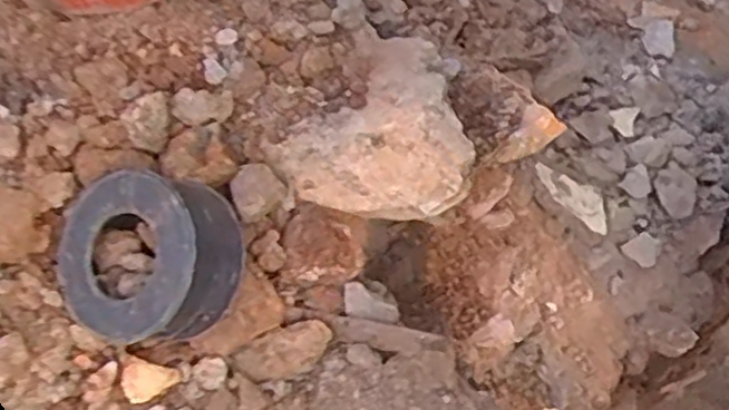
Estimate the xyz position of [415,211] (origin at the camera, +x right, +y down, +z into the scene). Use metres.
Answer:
(0.029, 0.004, 0.453)

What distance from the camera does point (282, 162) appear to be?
0.447 meters

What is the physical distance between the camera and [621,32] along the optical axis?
2.799 ft

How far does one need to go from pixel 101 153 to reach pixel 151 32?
0.325 ft

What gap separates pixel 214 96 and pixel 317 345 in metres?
0.149

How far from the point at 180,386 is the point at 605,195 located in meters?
0.491

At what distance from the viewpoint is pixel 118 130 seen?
1.359 feet

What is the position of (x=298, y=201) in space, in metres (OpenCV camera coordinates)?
(-0.039, -0.002, 0.459)

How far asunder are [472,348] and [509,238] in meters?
0.158

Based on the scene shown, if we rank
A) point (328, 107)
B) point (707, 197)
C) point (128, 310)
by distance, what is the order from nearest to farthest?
1. point (128, 310)
2. point (328, 107)
3. point (707, 197)

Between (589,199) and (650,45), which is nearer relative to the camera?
(589,199)

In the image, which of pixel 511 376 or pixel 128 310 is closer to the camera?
pixel 128 310

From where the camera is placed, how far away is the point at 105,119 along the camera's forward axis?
42.8 cm

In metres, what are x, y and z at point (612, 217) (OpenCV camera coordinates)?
(0.236, 0.012, 0.745)

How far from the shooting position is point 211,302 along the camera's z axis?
38.2cm

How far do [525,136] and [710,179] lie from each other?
14.44 inches

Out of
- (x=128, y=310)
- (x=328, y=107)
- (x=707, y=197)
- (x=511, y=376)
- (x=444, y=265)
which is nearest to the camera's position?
(x=128, y=310)

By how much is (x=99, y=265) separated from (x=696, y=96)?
648 millimetres

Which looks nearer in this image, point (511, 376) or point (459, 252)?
point (459, 252)

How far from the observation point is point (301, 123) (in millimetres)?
447

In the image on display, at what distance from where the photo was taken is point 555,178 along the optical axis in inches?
29.05

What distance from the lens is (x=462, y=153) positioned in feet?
1.449

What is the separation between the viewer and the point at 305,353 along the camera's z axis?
41.5 cm
